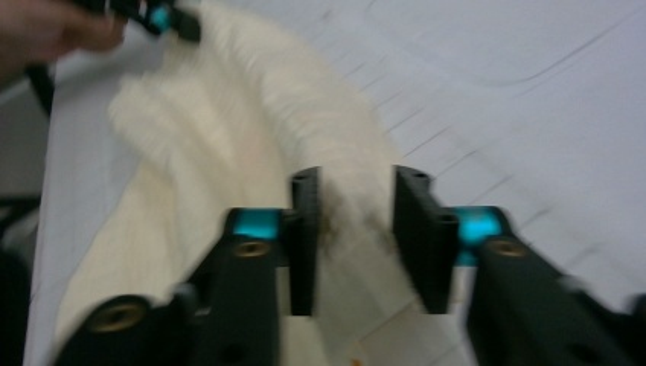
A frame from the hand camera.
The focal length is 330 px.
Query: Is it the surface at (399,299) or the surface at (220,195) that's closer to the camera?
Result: surface at (399,299)
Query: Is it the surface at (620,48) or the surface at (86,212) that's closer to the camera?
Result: surface at (620,48)
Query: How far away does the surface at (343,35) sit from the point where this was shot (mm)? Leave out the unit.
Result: 239
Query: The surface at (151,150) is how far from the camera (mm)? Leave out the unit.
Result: 209
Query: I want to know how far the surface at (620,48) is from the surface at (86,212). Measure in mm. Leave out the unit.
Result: 318
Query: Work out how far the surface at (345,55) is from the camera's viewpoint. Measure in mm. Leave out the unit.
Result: 225
